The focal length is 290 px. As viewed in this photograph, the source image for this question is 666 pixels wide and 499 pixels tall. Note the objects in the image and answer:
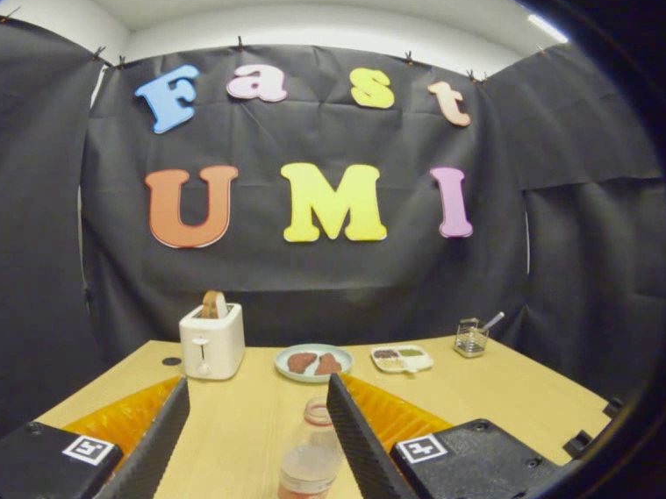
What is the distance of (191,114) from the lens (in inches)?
34.98

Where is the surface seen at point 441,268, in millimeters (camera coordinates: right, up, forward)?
(417, -73, 1035)

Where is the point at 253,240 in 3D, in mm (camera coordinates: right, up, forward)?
(-252, 34, 890)

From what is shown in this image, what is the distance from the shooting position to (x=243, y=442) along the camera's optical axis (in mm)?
334

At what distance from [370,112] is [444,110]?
409mm

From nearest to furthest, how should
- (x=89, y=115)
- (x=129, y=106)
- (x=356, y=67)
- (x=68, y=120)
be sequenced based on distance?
(x=68, y=120) → (x=89, y=115) → (x=129, y=106) → (x=356, y=67)

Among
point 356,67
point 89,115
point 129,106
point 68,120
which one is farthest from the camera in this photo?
point 356,67

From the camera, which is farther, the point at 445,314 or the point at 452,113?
the point at 452,113

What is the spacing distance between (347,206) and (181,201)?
0.56 metres

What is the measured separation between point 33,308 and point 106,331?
0.32 metres

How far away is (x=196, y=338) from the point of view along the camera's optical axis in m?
0.54

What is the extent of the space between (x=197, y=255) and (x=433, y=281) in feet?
2.73

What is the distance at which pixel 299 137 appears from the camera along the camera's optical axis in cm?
97.3

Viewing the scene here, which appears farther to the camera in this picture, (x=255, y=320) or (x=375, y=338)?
(x=375, y=338)

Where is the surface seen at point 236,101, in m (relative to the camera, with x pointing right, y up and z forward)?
(-0.323, 0.668, 0.930)

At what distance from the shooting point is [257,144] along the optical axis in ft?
3.07

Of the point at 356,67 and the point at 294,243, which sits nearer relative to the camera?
the point at 294,243

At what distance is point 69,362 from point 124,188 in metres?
0.74

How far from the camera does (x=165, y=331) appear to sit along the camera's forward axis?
2.687 ft

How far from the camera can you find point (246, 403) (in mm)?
451

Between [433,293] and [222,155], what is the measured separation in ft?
3.09

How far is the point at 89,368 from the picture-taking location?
647 mm

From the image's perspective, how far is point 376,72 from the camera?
1088 millimetres
